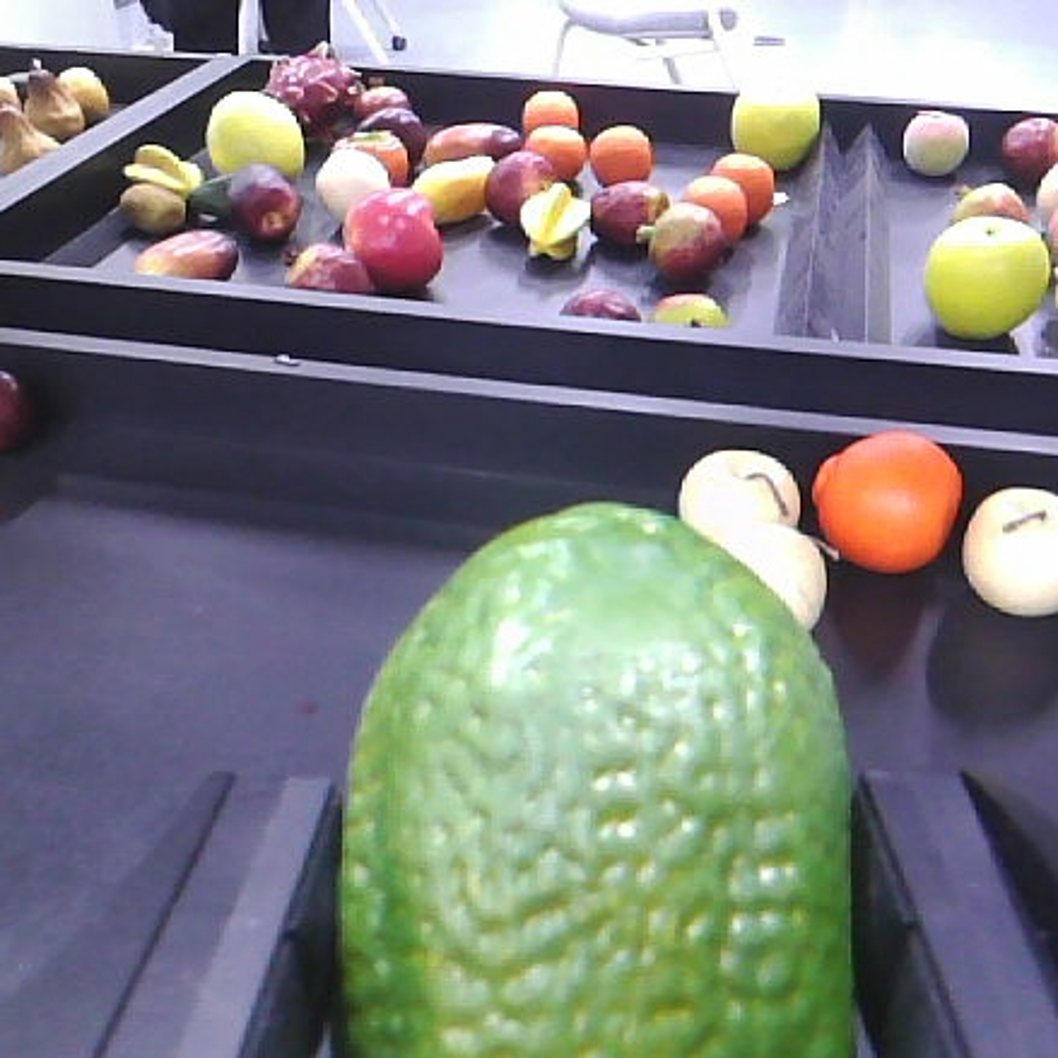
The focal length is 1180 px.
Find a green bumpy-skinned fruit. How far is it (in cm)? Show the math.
Location: (594, 842)
Endpoints: (345, 830), (847, 830)
Span in pixels = 847 − 345 = 502 px
Physical span ≈ 4.7 cm
Depth = focal length × physical span ÷ span in pixels = 1180 × 4.7 ÷ 502 = 11.0 cm
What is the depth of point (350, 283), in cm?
109.7
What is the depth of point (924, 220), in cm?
137.9
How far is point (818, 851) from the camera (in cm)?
10.8
